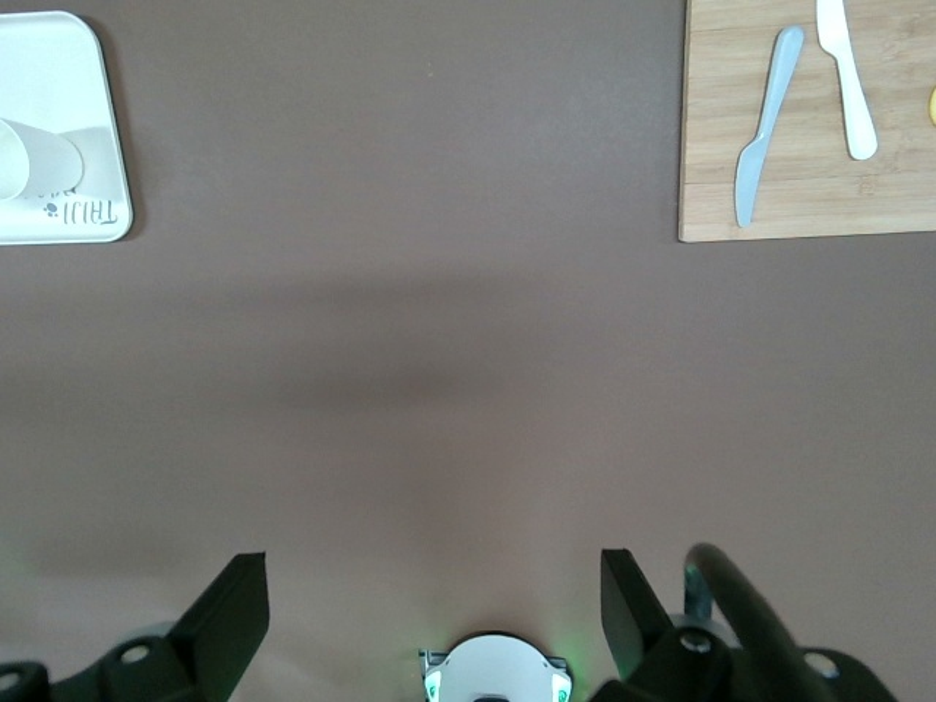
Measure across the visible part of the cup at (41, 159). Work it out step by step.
Real span ≈ 6.4 cm
Edge pixels: (41, 130), (41, 195)
Apparent span = 195 − 130 = 65 px
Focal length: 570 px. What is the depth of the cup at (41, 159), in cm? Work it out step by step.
Distance from the camera = focal length × real span ÷ apparent span = 570 × 6.4 ÷ 65 = 56.1 cm
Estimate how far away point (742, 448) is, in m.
0.615
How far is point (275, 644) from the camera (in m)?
0.751
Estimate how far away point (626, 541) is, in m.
0.660
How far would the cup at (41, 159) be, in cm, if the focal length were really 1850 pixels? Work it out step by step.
Distance from the camera = focal length × real span ÷ apparent span = 1850 × 6.4 ÷ 65 = 182.2 cm
